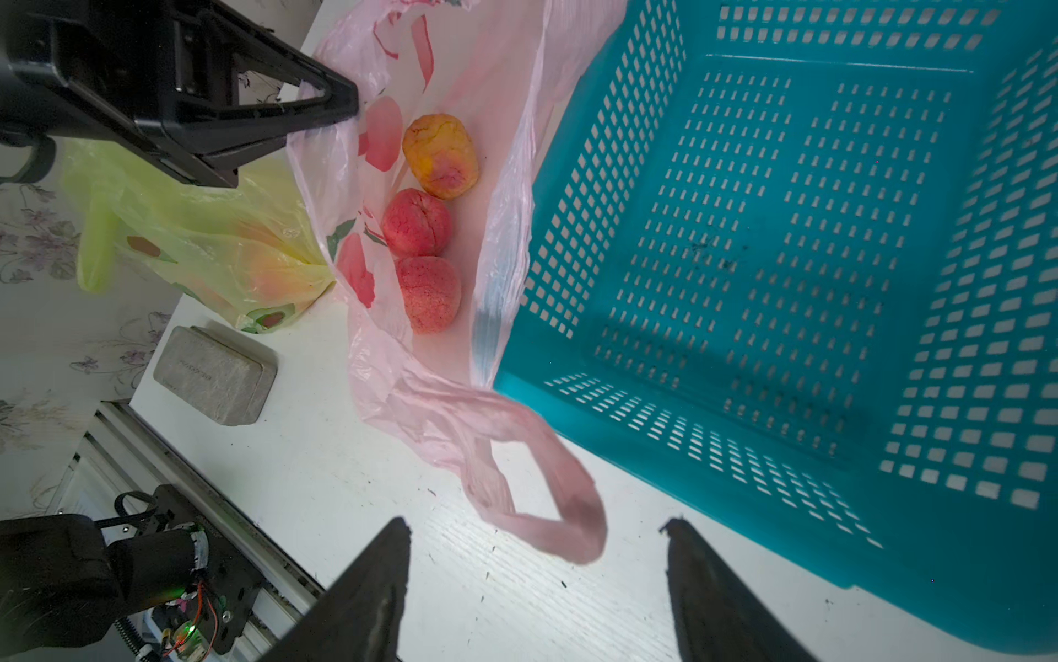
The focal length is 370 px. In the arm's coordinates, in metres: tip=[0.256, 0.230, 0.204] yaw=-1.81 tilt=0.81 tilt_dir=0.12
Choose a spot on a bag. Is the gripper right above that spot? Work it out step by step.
Bag: at (229, 242)
Spot straight below the gripper: (626, 480)
Error right in the picture ≈ -0.334 m
Error up in the picture ≈ 0.185 m
Picture right, in the arm's axes = (cos(yaw), sin(yaw)) = (cos(-1.81), sin(-1.81)) = (-0.237, -0.972)
Picture up, in the arm's axes = (-sin(yaw), cos(yaw)) = (0.972, -0.237)
Move = error right × picture right + error up × picture up = -0.334 × (-0.237, -0.972) + 0.185 × (0.972, -0.237) = (0.259, 0.281) m
Goal = tip + move = (0.256, 0.230) + (0.259, 0.281) = (0.515, 0.511) m
Distance to move = √(0.259² + 0.281²) = 0.382 m
Lined up (within 0.02 m)? 0.382 ≥ 0.02, so no
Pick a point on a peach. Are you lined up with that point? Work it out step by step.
Peach: at (438, 148)
Spot straight below the gripper: (626, 480)
Error right in the picture ≈ -0.141 m
Error up in the picture ≈ 0.257 m
Picture right, in the arm's axes = (cos(yaw), sin(yaw)) = (cos(-1.81), sin(-1.81)) = (-0.237, -0.972)
Picture up, in the arm's axes = (-sin(yaw), cos(yaw)) = (0.972, -0.237)
Move = error right × picture right + error up × picture up = -0.141 × (-0.237, -0.972) + 0.257 × (0.972, -0.237) = (0.283, 0.076) m
Goal = tip + move = (0.256, 0.230) + (0.283, 0.076) = (0.539, 0.306) m
Distance to move = √(0.283² + 0.076²) = 0.293 m
Lined up (within 0.02 m)? 0.293 ≥ 0.02, so no
